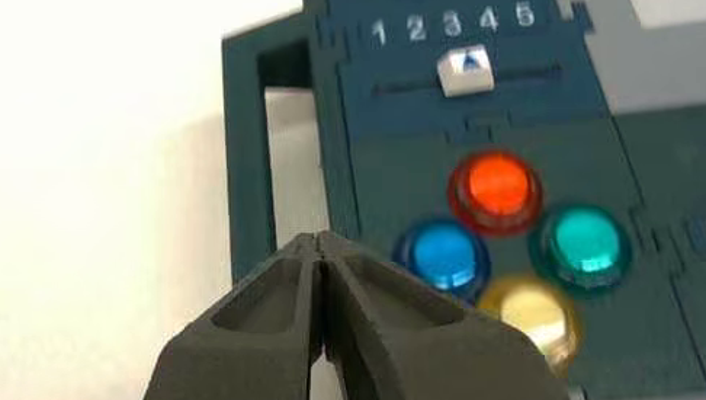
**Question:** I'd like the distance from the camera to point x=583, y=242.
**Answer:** 22 centimeters

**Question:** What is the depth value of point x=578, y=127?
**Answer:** 25 centimeters

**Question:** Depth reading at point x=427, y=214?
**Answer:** 23 centimeters

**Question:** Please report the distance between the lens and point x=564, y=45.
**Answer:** 26 centimeters

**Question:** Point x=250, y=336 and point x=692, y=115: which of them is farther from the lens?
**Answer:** point x=692, y=115

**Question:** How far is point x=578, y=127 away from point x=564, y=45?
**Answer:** 4 centimeters

